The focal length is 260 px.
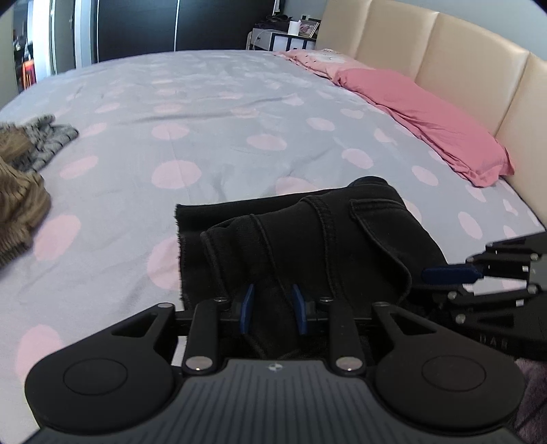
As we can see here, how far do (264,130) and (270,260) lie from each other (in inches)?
14.70

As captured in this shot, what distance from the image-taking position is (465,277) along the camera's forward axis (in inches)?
5.75

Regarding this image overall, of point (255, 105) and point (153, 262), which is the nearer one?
point (153, 262)

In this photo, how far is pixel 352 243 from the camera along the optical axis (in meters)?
0.18

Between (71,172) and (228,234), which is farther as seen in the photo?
(71,172)

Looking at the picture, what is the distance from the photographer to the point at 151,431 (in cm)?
3.5

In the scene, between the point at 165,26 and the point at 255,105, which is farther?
the point at 165,26

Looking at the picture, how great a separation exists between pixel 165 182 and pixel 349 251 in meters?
0.26

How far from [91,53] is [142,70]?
1527 millimetres

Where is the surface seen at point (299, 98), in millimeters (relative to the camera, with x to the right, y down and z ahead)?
(73, -375, 665)

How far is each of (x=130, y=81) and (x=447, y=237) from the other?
0.96 meters

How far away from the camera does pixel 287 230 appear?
0.573ft

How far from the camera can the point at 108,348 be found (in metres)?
0.06

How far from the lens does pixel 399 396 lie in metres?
0.04

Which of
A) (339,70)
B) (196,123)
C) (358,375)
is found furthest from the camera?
(339,70)

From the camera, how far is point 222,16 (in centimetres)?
166.3

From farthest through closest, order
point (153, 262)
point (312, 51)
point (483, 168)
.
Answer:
1. point (312, 51)
2. point (483, 168)
3. point (153, 262)

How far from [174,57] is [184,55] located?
0.08 meters

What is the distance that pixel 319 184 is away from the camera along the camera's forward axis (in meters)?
0.37

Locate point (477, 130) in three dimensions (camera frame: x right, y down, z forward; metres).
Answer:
(0.700, -0.341, 0.624)

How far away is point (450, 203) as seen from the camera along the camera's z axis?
1.406 ft

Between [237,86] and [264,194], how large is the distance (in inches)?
20.35

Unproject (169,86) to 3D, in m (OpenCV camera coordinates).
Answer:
(-0.311, -0.421, 0.623)
